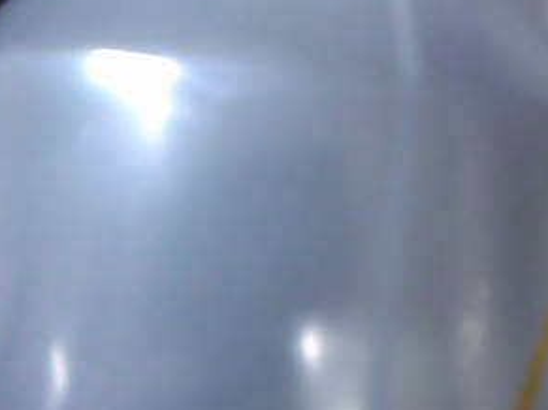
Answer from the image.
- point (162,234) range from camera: 2.8 in.
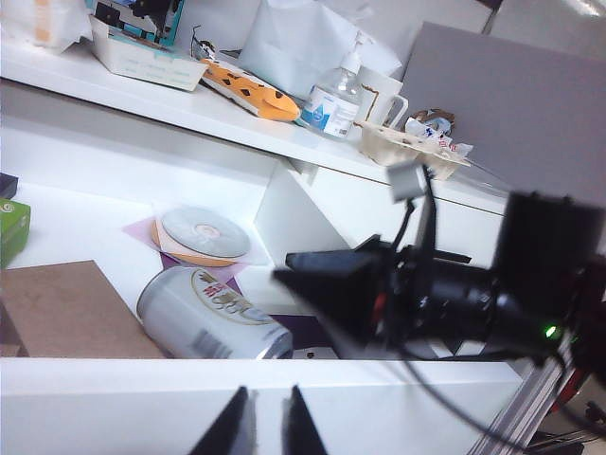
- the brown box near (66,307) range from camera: 12.8 in.
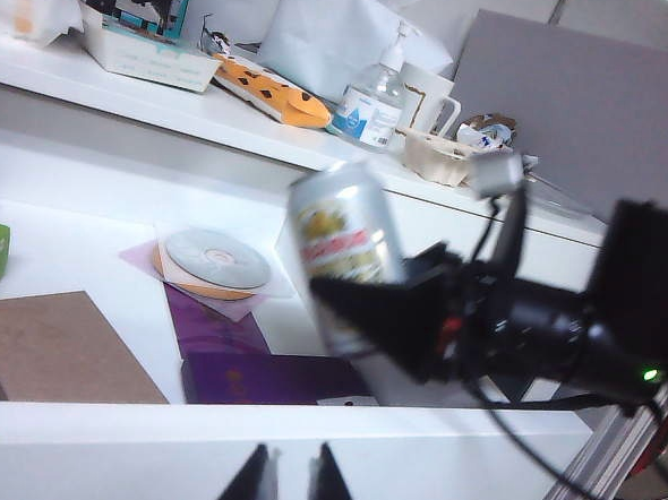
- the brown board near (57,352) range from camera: 12.9 in.
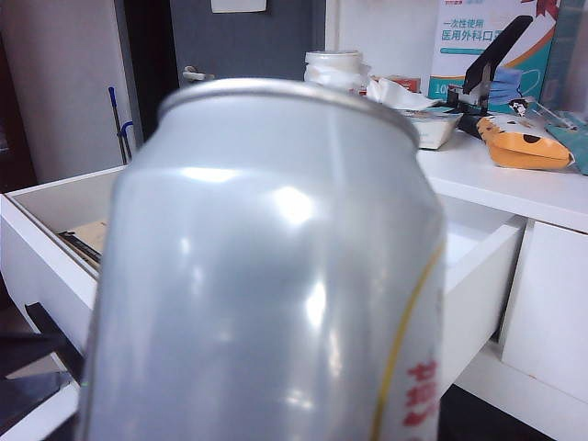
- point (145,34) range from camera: 62.6 in.
